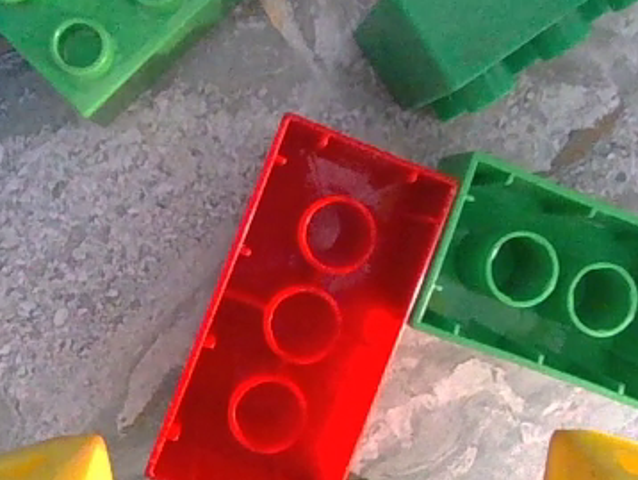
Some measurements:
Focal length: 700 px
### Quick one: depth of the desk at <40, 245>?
~13.2 cm.

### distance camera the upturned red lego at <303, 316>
~12.1 cm.

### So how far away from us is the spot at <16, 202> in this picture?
~13.1 cm.

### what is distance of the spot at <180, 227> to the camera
~13.5 cm.

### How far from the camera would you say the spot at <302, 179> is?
~12.3 cm.

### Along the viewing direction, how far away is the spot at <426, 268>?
~11.7 cm.

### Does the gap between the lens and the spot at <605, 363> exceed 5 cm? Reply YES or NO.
YES.

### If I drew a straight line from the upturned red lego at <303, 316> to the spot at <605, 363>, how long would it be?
~5.9 cm.

